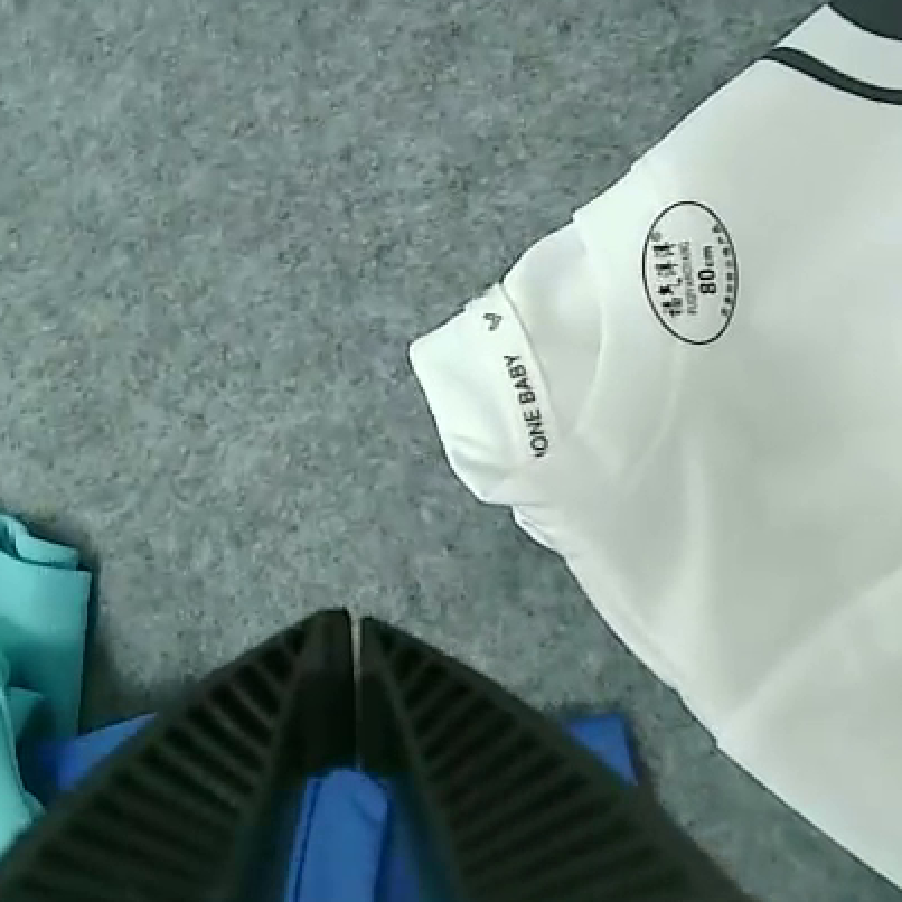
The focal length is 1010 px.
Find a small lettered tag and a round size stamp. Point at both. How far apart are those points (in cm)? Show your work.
Small lettered tag: pixel (527, 390), depth ~ 22.6 cm
Round size stamp: pixel (688, 271), depth ~ 22.7 cm
Offset across the image ~ 4.5 cm
Depth offset = 22.7 - 22.6 = 0.1 cm
Total distance = sqrt(offset across the image**2 + depth offset**2) = sqrt(4.5**2 + 0.1**2) = 4.5 cm
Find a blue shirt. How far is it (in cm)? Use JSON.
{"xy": [336, 849], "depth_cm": 23.0}
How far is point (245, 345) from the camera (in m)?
0.295
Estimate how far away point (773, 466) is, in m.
0.220
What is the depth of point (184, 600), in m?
0.284
